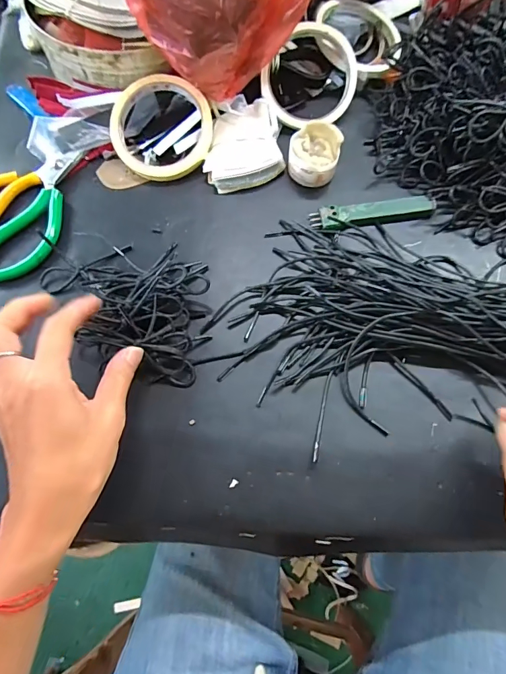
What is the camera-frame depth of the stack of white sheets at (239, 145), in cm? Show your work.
Edge pixels: (240, 95), (240, 191)
Real size parallel to the image plane ~ 9.1 cm
Size in pixels = 191 - 95 = 96 px
Focal length ~ 400 px
Distance = focal length * real size / size in pixels = 400 * 9.1 / 96 = 37.9 cm
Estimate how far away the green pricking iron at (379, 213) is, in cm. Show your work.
Edge pixels: (309, 221), (435, 206)
Real size parallel to the image plane ~ 11.3 cm
Size in pixels = sqrt((435 - 309)**2 + (221 - 206)**2) = 127 px
Distance = focal length * real size / size in pixels = 400 * 11.3 / 127 = 35.6 cm
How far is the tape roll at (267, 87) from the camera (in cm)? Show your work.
Edge pixels: (300, 22), (300, 129)
Real size parallel to the image plane ~ 10.3 cm
Size in pixels = 129 - 22 = 107 px
Distance = focal length * real size / size in pixels = 400 * 10.3 / 107 = 38.5 cm
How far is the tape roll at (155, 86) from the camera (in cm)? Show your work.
Edge pixels: (160, 74), (160, 182)
Real size parallel to the image plane ~ 10.1 cm
Size in pixels = 182 - 74 = 108 px
Distance = focal length * real size / size in pixels = 400 * 10.1 / 108 = 37.4 cm
